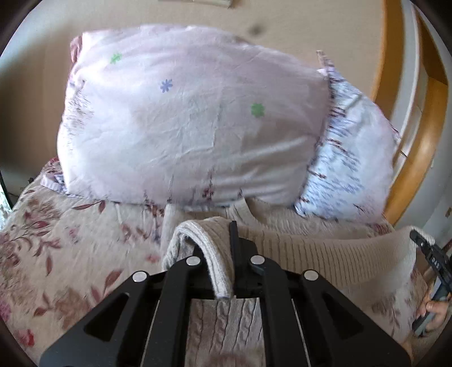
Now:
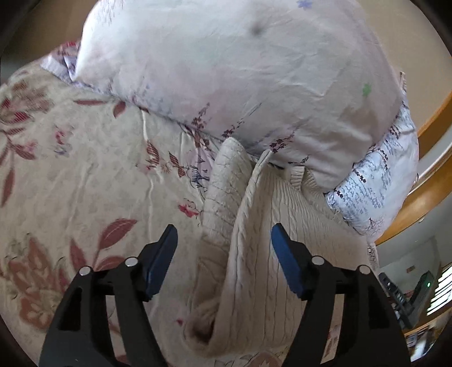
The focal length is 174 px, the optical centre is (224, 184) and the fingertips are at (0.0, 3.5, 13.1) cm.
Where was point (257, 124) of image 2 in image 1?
[182, 188]
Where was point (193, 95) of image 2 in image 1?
[134, 189]
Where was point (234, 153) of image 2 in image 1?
[170, 215]
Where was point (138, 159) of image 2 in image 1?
[118, 236]
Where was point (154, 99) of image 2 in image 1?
[117, 196]
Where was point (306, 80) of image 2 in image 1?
[193, 144]
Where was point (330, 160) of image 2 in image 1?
[265, 182]
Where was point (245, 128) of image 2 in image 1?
[176, 194]
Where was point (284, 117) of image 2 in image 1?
[194, 176]
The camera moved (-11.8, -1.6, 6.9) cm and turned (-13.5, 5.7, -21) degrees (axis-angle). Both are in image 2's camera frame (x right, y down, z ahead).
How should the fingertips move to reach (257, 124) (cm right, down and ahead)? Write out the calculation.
Match in image 1: (182, 188)
Lens distortion: small
With the camera's turn undone = (182, 188) rotated by (13.5, -5.7, 21) degrees = (171, 127)
Parallax in x = 171 - 257 = -86 px
Pixels from centre = 171 - 224 = -53 px
Depth = (focal length * move right - pixels from centre * move ahead) / parallax = (174 * (-11.8) - (-53) * 6.9) / (-86) = (-2053.2 - (-365.7)) / (-86) = -1687.5 / (-86) = 19.6 cm
Right of the camera ~ 3.9 cm
Down from the camera ~ -7.1 cm
Offset = (right, down, depth) - fingertips = (3.9, -7.1, 19.6) - (0.0, 3.5, 13.1) = (3.9, -10.6, 6.5) cm
Is that point where the fingertips would close? no
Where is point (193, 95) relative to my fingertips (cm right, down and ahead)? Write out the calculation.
Match in image 1: (134, 189)
Lens distortion: too large to triangulate
Estimated depth ~ 15.7 cm
Right of the camera ~ -3.1 cm
Down from the camera ~ -9.0 cm
Offset = (right, down, depth) - fingertips = (-3.1, -9.0, 15.7) - (0.0, 3.5, 13.1) = (-3.1, -12.5, 2.6) cm
Is that point where the fingertips would close? no
